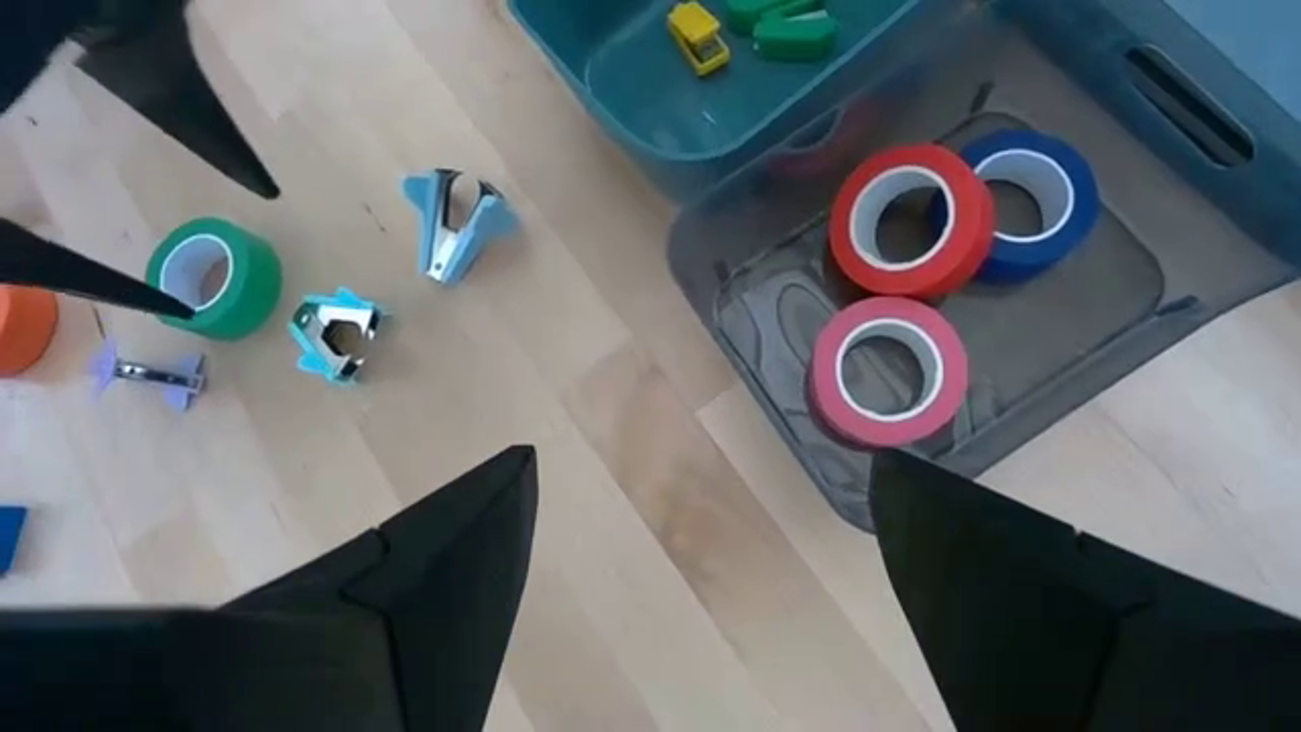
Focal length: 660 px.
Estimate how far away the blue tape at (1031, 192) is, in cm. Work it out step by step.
Physical span ≈ 6.2 cm
Edges: (1024, 129), (1045, 268)
Span in pixels = sqrt((1045 - 1024)^2 + (268 - 129)^2) = 141 px
Distance from the camera = focal length * physical span / span in pixels = 660 * 6.2 / 141 = 29.0 cm
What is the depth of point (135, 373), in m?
0.338
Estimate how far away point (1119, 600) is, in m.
0.060
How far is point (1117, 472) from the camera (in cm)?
27.6
